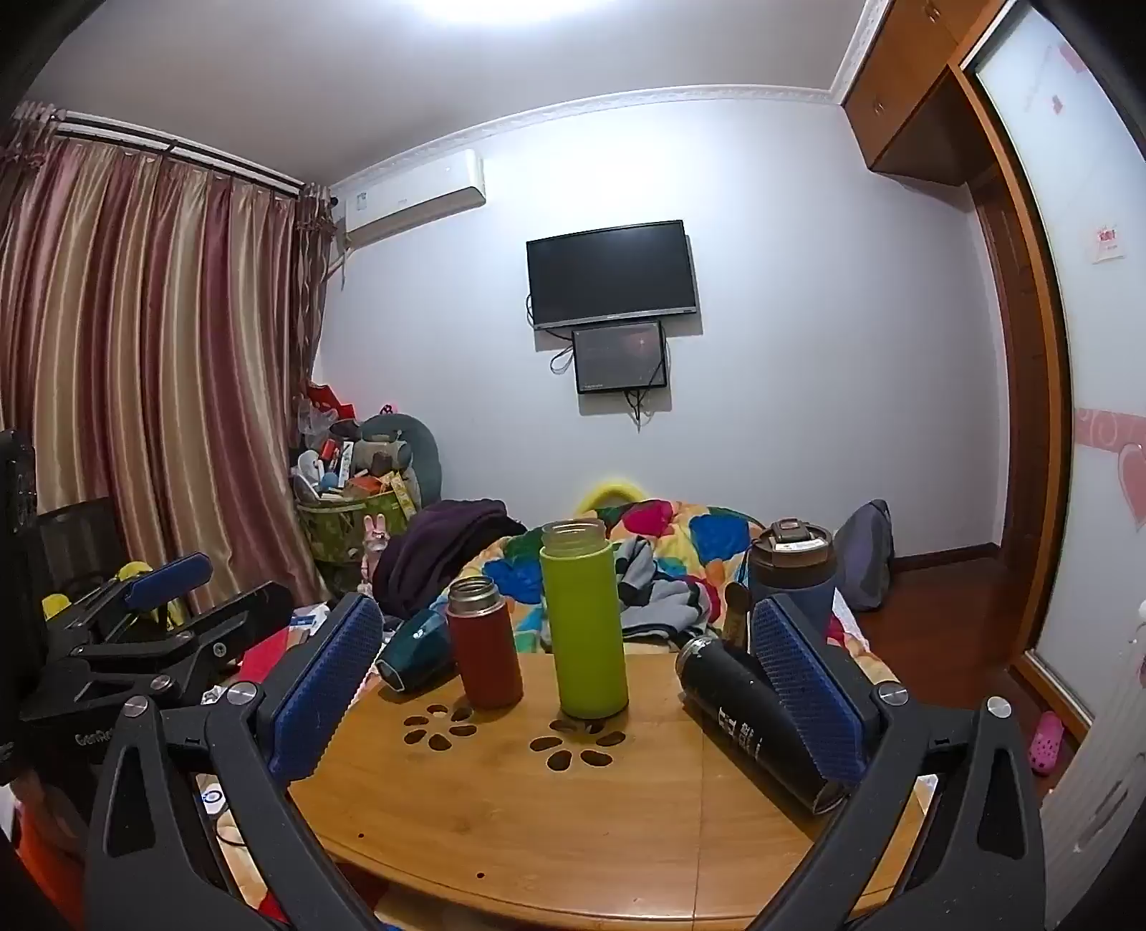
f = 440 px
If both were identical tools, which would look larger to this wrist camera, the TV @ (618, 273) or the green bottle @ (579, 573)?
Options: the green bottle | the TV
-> the green bottle
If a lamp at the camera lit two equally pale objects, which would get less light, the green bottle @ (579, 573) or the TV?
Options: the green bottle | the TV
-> the TV
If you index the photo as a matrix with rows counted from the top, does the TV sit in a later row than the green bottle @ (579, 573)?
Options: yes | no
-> no
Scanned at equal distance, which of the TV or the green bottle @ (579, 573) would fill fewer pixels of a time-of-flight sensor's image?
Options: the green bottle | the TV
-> the green bottle
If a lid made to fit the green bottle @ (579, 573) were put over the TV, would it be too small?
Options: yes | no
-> yes
